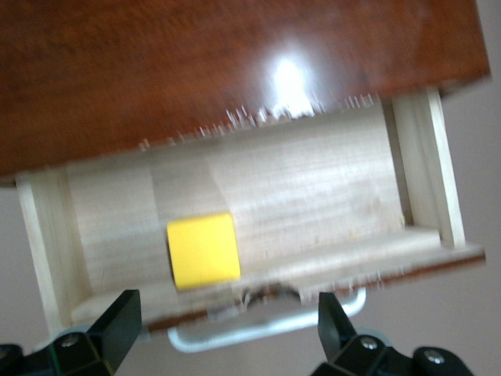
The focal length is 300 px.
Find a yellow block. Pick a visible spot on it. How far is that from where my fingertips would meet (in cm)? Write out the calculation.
Where the fingertips would meet: pixel (232, 299), depth ~ 16.4 cm
Yellow block: pixel (202, 242), depth ~ 22.7 cm
Ahead = object depth - fingertip depth = 22.7 - 16.4 = 6.3 cm
Right of the fingertips ~ -2.7 cm
Down from the fingertips ~ -2.0 cm
Distance = sqrt(ahead**2 + right**2 + down**2) = sqrt(6.3**2 + (-2.7)**2 + (-2.0)**2) = 7.1 cm
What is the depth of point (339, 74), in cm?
19.7
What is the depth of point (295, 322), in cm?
25.2
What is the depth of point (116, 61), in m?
0.189
